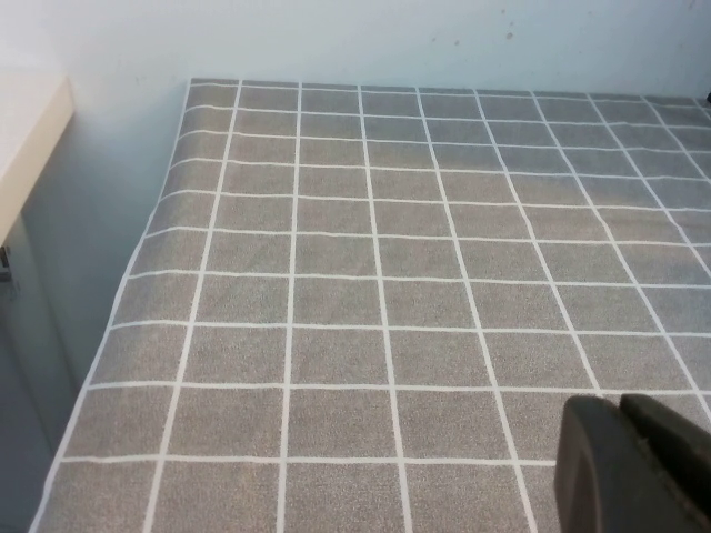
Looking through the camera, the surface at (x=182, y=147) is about 48 centimeters away.
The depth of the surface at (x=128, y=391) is 31 centimeters.
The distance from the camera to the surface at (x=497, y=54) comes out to 57 centimeters.
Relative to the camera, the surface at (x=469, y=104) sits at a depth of 57 centimeters.
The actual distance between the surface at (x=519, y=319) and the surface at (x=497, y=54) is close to 30 centimeters.
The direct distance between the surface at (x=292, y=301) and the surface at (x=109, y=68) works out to 32 centimeters.
